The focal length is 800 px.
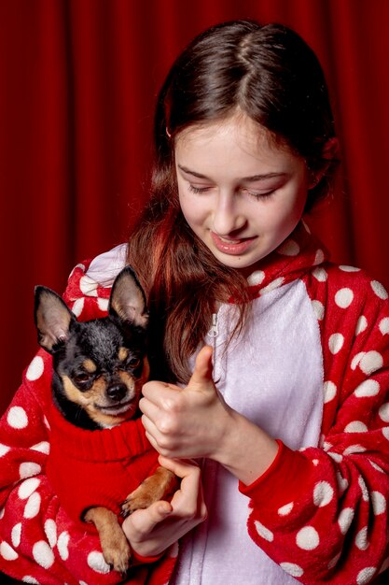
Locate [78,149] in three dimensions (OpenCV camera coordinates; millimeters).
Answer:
(-268, -332, 1846)

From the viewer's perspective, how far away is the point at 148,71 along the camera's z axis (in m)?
1.82

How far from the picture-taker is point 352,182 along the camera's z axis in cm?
190

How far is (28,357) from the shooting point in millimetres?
1864

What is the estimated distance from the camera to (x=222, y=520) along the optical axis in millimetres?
1134

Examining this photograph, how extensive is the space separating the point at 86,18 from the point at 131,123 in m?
0.25

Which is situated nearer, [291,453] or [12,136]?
[291,453]

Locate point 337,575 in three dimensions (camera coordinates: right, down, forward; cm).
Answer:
(19, 38, 108)

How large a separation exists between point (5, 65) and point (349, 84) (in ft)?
2.56

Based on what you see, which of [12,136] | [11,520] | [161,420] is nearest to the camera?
[161,420]

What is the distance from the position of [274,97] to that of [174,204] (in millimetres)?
268

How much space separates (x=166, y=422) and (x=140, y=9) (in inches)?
45.7

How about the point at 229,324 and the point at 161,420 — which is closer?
the point at 161,420

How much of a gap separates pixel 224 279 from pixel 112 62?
33.3 inches

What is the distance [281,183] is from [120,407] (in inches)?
14.2

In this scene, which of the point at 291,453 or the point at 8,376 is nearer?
the point at 291,453

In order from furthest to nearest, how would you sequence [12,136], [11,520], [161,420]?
[12,136]
[11,520]
[161,420]

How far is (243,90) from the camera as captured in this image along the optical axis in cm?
103

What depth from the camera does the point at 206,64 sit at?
1.08m

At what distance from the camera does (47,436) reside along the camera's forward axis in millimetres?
1188

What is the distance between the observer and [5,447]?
1.16 metres

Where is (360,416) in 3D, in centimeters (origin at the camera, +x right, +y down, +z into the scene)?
(24, 18, 115)

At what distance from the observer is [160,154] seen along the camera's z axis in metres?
1.23
